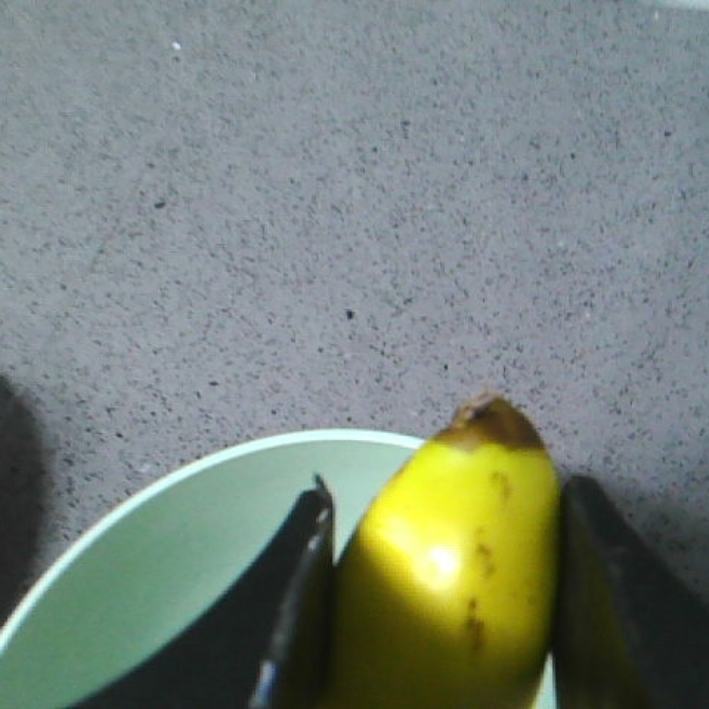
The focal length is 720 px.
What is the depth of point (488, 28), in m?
0.416
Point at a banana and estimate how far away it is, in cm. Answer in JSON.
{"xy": [448, 564], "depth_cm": 8.8}
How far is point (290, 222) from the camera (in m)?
0.368
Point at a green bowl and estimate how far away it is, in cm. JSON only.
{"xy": [161, 557], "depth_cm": 22.6}
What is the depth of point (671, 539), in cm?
28.2
